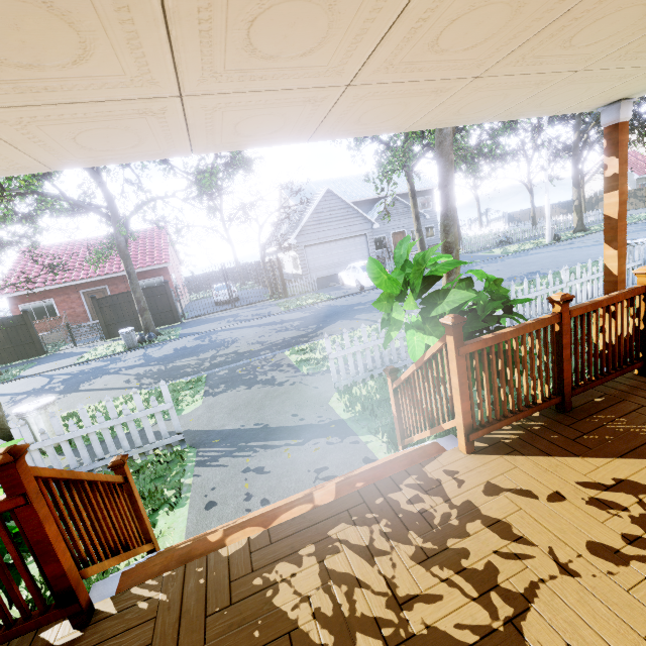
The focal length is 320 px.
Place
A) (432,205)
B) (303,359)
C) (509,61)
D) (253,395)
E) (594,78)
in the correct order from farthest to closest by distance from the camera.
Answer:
(432,205) → (303,359) → (253,395) → (594,78) → (509,61)

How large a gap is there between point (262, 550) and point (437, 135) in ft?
32.3

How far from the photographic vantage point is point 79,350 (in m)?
17.1

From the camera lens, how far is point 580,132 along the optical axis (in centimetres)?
2267

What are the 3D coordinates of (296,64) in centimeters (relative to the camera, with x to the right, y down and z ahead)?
(-14, -134, 168)

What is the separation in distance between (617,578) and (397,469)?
4.55 feet

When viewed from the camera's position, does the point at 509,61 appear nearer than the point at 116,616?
No

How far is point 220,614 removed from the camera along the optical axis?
1.83 m

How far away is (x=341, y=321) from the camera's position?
1235 centimetres

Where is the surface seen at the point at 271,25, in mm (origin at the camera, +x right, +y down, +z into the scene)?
(-219, -1253, 1361)

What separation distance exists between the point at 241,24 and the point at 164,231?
94.7 ft

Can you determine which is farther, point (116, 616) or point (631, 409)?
point (631, 409)

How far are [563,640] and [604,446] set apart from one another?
1.56 meters

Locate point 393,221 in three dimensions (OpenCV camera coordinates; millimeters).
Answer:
(6563, -9491, 30219)

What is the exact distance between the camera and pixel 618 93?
11.2 ft

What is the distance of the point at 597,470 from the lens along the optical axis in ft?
7.41

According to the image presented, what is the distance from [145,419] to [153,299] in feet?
51.3

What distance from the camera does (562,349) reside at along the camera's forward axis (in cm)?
280

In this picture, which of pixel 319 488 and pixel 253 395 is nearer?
pixel 319 488

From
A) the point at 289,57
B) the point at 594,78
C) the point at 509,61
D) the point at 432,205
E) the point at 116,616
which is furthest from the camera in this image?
the point at 432,205

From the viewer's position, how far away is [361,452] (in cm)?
419

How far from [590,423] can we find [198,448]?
16.8ft

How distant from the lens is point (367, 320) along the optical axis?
1173 cm
